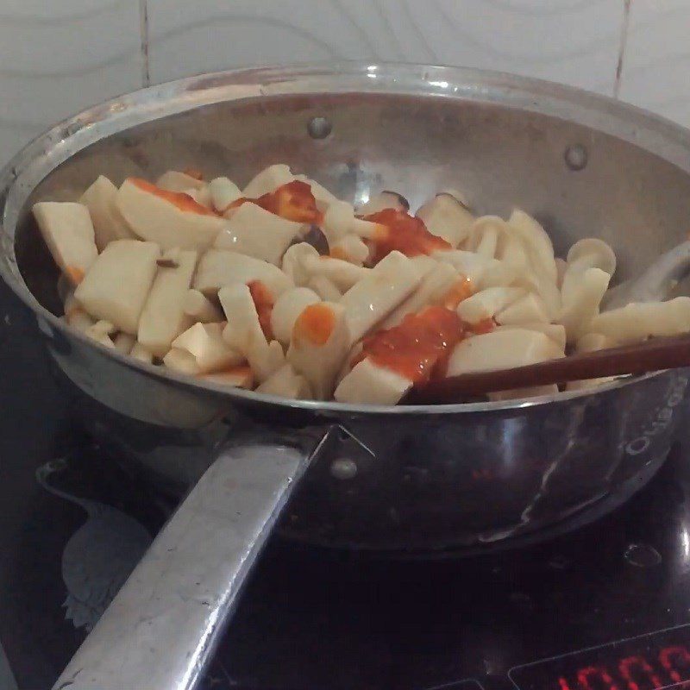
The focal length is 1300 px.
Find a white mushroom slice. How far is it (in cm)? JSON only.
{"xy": [501, 351], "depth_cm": 55.4}
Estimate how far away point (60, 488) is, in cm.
57.8
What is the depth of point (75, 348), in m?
0.501
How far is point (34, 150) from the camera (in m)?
0.645
